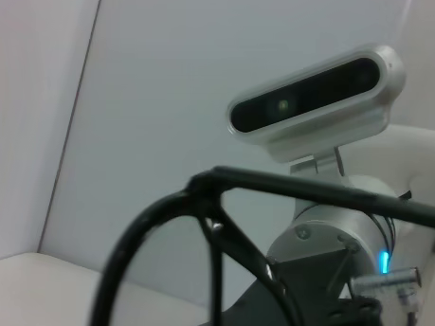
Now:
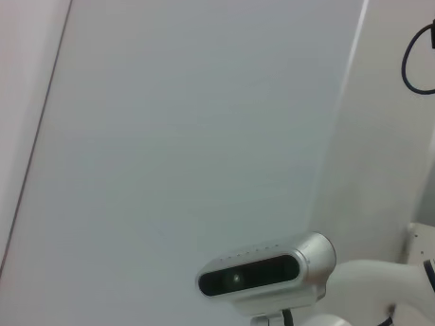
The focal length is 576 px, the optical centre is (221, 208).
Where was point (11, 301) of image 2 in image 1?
[65, 214]
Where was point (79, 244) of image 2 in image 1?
[130, 159]
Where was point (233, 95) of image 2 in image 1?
[290, 5]
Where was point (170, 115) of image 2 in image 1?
[223, 27]
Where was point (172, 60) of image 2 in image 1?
out of view
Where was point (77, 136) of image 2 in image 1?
[128, 50]
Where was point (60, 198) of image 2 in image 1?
[111, 113]
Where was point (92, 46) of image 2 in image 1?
out of view
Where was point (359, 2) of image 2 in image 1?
out of view
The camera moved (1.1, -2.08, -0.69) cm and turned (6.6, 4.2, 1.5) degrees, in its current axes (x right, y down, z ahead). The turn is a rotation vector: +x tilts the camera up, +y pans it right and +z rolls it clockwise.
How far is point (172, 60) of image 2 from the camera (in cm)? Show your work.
In image 1: out of view, so can't triangulate
Estimated depth: about 77.7 cm
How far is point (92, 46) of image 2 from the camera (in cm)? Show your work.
In image 1: out of view, so can't triangulate
Estimated depth: about 79.8 cm
